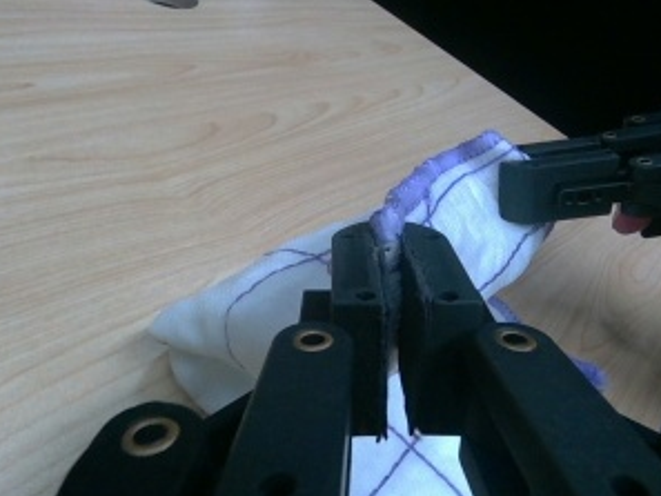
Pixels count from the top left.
* **lens-to-spot at <499, 94> distance:** 46.3 cm.
* **the spot at <359, 374> distance from viewpoint:** 8.0 cm.
* **the spot at <550, 132> depth:** 43.9 cm.
* **the spot at <326, 305> z distance from camera:** 8.9 cm.
* **more remote of the spot at <346, 87> and the spot at <114, 403>:** The spot at <346, 87>.
* **distance camera to the spot at <321, 7>:** 47.3 cm.
* **Euclidean distance the spot at <499, 94> to the spot at <114, 403>:** 43.4 cm.
* **point-to-point distance the spot at <326, 305>–the spot at <321, 7>:** 45.6 cm.
